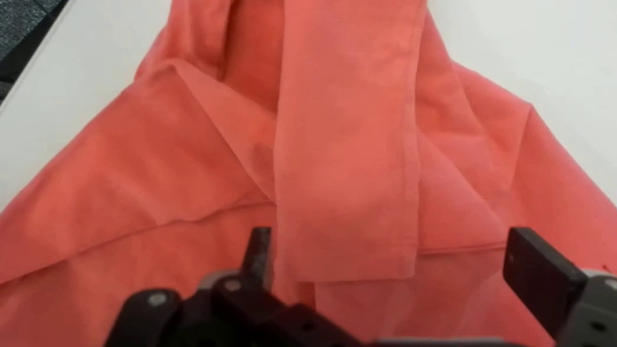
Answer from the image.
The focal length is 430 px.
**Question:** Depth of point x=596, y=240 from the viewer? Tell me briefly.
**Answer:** I'd say 25.6 centimetres.

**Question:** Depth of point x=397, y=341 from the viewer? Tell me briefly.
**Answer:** I'd say 9.7 centimetres.

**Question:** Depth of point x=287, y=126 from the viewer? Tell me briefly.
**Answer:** I'd say 19.7 centimetres.

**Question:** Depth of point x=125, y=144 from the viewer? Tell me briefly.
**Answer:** I'd say 21.2 centimetres.

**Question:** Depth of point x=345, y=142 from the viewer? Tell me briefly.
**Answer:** I'd say 19.7 centimetres.

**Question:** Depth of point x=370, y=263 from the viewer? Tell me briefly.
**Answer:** I'd say 20.2 centimetres.

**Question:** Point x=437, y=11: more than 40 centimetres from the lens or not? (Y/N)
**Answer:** N.

